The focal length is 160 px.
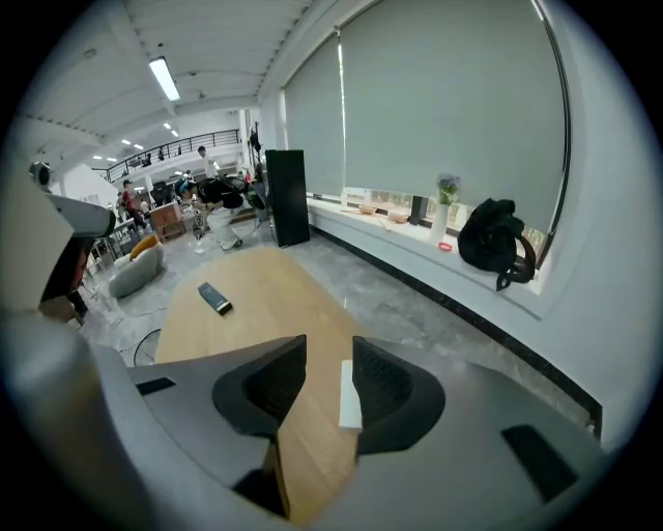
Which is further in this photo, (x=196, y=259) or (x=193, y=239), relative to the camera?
(x=193, y=239)

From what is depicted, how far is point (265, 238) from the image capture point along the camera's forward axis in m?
2.046

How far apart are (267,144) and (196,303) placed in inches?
142.28

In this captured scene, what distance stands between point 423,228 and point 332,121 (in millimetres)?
1489

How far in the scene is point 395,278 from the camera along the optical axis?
117.9cm

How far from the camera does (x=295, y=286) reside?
1.504ft

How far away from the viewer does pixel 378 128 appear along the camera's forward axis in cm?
100.0

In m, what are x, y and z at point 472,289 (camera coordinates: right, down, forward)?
(0.771, 0.149, 0.686)

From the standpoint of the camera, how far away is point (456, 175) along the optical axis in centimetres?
72.4

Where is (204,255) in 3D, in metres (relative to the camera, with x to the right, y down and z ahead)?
(-1.661, -0.092, 1.691)

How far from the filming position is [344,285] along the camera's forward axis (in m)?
1.145

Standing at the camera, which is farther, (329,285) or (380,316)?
(329,285)

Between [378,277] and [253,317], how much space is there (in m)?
1.019

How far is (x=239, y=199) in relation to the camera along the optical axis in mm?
1656

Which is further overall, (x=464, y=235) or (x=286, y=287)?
(x=464, y=235)

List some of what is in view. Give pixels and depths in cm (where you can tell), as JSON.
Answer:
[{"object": "black cabinet", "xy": [287, 197], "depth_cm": 152.2}, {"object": "black backpack", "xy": [496, 243]}, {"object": "strip", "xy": [350, 393]}]

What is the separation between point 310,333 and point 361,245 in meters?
1.172

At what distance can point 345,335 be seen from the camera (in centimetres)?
31.3
